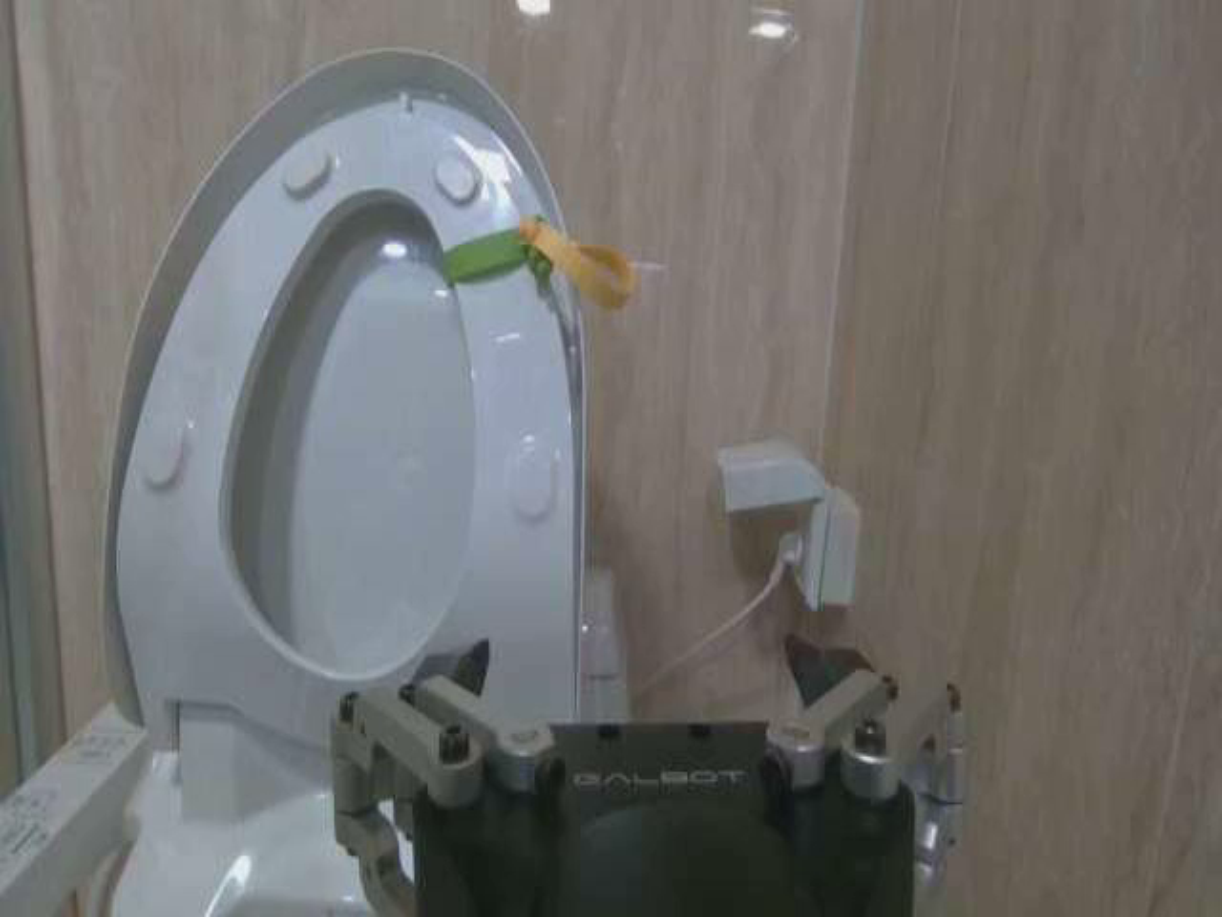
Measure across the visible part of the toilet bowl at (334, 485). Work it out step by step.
Actual size ≈ 37.6 cm
Endpoints: (115, 478), (582, 493)
Size in the image = √((582 - 115)² + (493 - 478)²) = 467 px
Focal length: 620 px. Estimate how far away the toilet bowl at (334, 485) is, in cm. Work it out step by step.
Depth = focal length × actual size / size in the image = 620 × 37.6 / 467 = 49.9 cm
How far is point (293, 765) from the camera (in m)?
0.541
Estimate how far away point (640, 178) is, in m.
0.787
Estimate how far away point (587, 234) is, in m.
0.795
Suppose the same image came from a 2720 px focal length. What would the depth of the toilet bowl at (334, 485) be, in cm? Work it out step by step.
Depth = focal length × actual size / size in the image = 2720 × 37.6 / 467 = 219.0 cm
